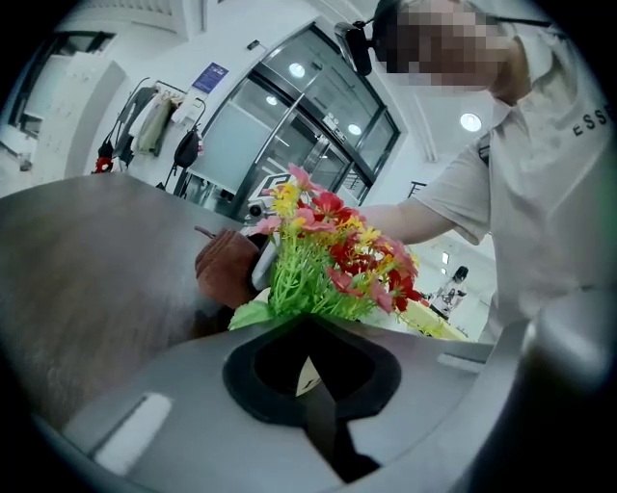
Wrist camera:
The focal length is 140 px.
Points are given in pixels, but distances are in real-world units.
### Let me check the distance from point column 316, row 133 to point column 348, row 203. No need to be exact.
From point column 316, row 133 to point column 348, row 203 it is 6 feet.

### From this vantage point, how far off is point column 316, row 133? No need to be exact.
Point column 316, row 133 lies at roughly 8 feet from the camera.

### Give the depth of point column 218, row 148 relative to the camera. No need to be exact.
From where the picture was taken, point column 218, row 148 is about 6 feet away.

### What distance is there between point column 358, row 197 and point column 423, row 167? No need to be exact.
The vector from point column 358, row 197 to point column 423, row 167 has a length of 9 feet.

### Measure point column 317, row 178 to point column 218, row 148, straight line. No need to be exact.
From point column 317, row 178 to point column 218, row 148 it is 6 feet.

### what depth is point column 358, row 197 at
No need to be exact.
Point column 358, row 197 lies at roughly 12 feet from the camera.

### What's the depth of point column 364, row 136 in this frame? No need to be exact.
Along the camera's viewing axis, point column 364, row 136 is 9 feet out.

